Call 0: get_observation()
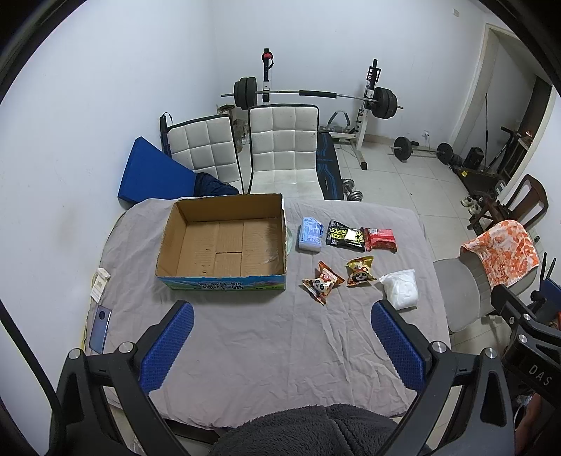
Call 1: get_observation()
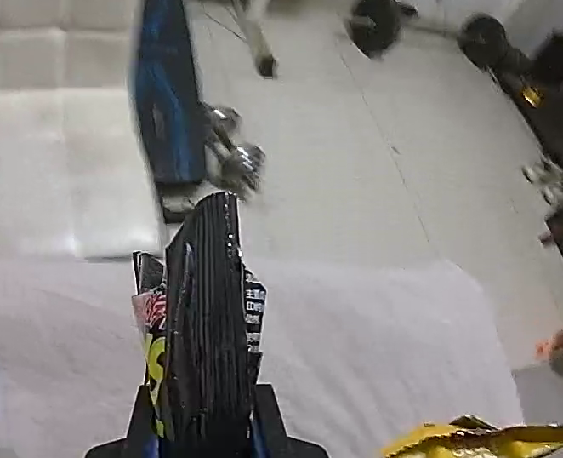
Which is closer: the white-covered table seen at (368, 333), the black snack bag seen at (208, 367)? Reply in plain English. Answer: The black snack bag, by the look of it.
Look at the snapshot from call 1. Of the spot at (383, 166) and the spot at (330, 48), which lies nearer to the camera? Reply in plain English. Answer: Closer: the spot at (383, 166)
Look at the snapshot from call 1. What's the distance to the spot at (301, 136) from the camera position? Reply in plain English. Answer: It's 1.764 meters away.
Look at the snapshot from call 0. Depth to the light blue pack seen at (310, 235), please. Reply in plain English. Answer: 0.621 meters.
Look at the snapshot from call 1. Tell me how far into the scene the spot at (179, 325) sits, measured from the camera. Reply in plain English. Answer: Depth: 0.102 meters.
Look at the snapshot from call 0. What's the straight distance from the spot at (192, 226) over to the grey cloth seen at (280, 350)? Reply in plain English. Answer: Just about 0.476 meters.
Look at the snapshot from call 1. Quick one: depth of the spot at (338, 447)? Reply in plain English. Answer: Close to 0.425 meters.
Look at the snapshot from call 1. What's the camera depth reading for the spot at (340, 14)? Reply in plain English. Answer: About 2.404 meters from the camera.
